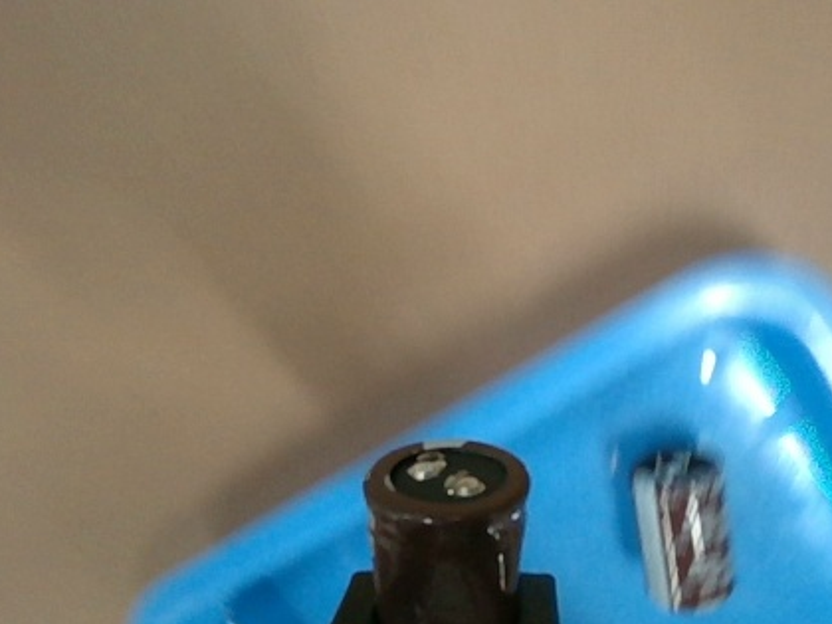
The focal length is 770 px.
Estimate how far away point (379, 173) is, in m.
0.241
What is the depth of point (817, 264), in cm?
24.4
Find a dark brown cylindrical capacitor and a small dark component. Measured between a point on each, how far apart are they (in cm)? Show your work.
Dark brown cylindrical capacitor: at (446, 595), depth ≈ 13.2 cm
Small dark component: at (684, 531), depth ≈ 23.8 cm
Difference across the image ≈ 6.8 cm
Depth difference = 23.8 − 13.2 = 10.6 cm
Distance = √(difference across the image² + depth difference²) = √(6.8² + 10.6²) = 12.6 cm
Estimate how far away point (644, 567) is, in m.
0.252
